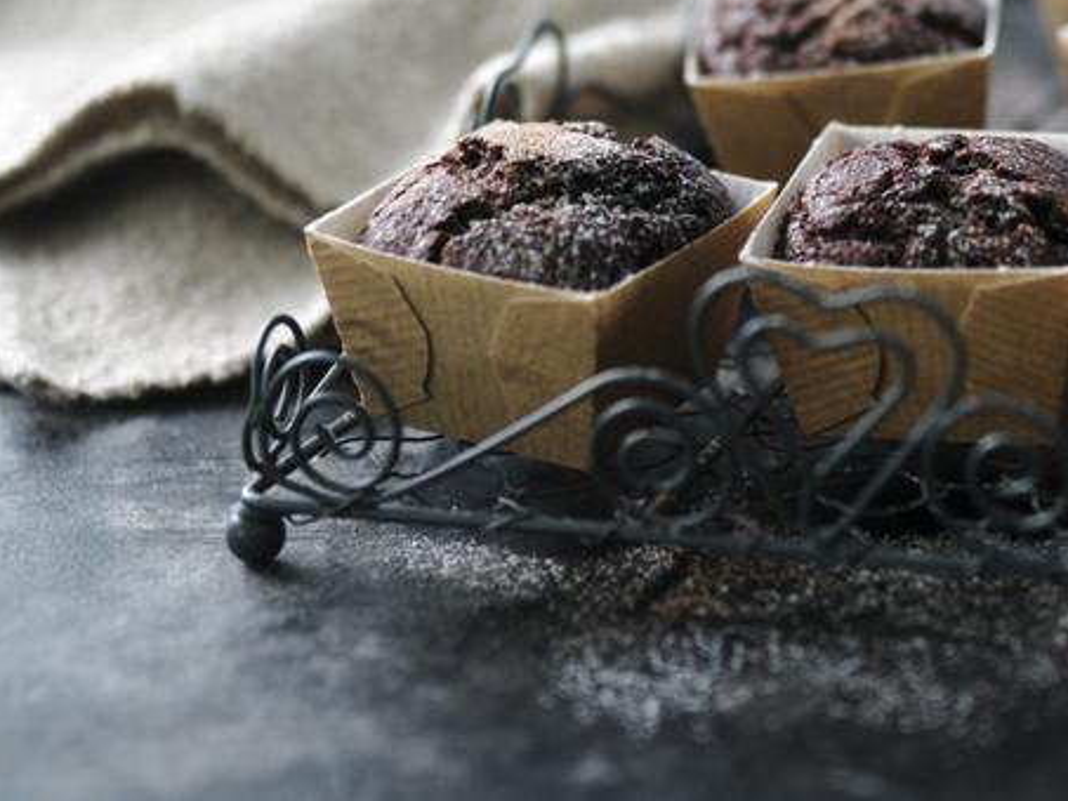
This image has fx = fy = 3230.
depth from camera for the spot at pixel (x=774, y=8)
Approximately 73.1 centimetres.
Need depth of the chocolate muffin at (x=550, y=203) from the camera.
Approximately 60.7 centimetres.
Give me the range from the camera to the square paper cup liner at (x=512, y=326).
Approximately 58.0 centimetres.
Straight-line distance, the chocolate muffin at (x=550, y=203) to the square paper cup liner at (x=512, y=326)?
Approximately 3.5 centimetres.
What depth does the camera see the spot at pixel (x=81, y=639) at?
Approximately 56.6 centimetres.
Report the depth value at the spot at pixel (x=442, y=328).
Approximately 58.9 centimetres.
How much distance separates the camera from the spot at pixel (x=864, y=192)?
Approximately 60.8 centimetres.
